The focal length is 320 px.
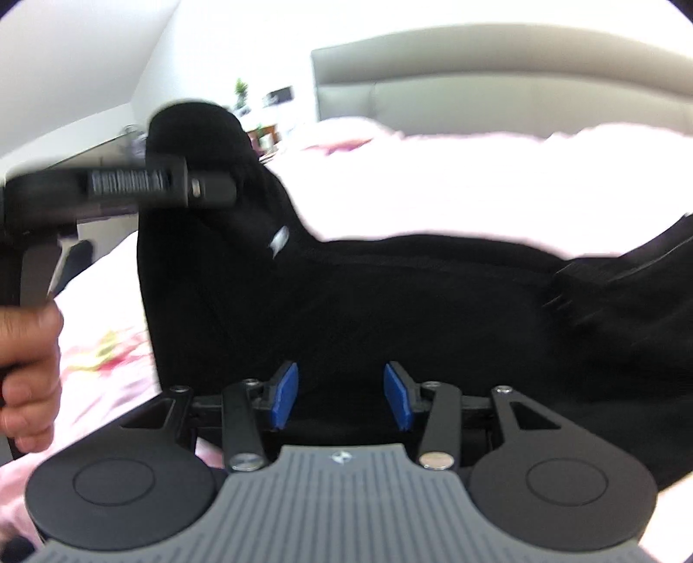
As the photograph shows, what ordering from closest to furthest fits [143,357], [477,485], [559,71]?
1. [477,485]
2. [143,357]
3. [559,71]

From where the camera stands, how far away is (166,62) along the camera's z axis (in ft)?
5.742

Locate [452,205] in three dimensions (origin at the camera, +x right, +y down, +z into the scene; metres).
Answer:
(0.163, -0.137, 0.488)

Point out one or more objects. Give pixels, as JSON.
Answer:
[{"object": "black pants", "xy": [390, 303]}, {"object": "white label", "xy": [279, 238]}]

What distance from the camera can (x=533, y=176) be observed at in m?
0.553

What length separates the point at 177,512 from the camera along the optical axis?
39 mm

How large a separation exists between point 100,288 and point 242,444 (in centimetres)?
55.4

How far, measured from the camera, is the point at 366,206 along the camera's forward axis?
0.529 m

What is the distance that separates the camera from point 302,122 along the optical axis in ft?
5.266

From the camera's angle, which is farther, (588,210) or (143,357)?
(588,210)

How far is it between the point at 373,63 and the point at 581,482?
149.0 cm

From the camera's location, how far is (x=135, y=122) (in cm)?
226.6

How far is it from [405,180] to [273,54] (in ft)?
4.901

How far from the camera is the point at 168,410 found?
0.076 m

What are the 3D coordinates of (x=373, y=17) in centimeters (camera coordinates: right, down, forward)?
(10.1, -127.0, 108.6)

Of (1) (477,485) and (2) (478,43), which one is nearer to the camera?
(1) (477,485)

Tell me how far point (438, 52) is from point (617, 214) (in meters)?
1.022

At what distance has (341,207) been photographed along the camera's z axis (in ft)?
1.781
